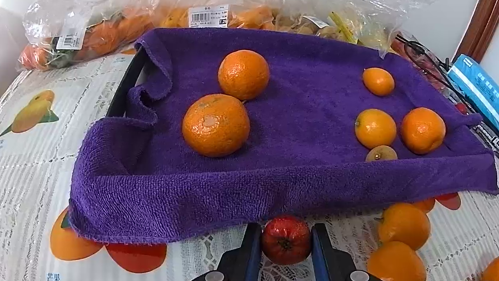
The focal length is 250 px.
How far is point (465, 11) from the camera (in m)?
0.425
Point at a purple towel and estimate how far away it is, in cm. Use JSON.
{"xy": [290, 185], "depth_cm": 12.0}
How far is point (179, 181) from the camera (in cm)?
10.0
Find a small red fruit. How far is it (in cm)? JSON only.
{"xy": [286, 238], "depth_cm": 10.6}
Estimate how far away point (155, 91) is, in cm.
17.7
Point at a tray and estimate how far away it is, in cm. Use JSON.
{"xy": [124, 90], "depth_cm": 14.5}
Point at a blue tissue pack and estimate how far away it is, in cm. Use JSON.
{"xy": [484, 92], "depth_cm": 31.4}
